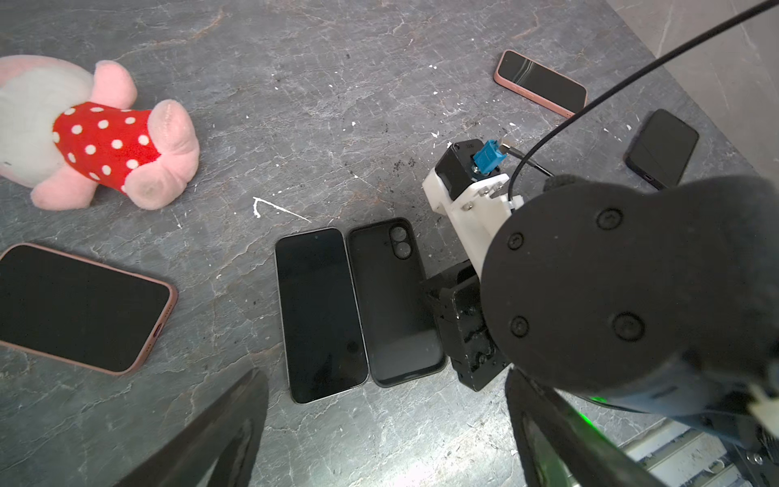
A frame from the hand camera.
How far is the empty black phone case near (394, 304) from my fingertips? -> approx 186 mm
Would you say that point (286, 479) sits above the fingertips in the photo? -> No.
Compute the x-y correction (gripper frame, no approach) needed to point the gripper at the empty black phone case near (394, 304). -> Move the gripper 6 mm to the right and 100 mm down.
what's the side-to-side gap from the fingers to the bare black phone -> Looks like 66 mm to the left.
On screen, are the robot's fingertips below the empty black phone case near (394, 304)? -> Yes.
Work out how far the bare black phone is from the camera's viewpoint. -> Somewhere near 266 mm.
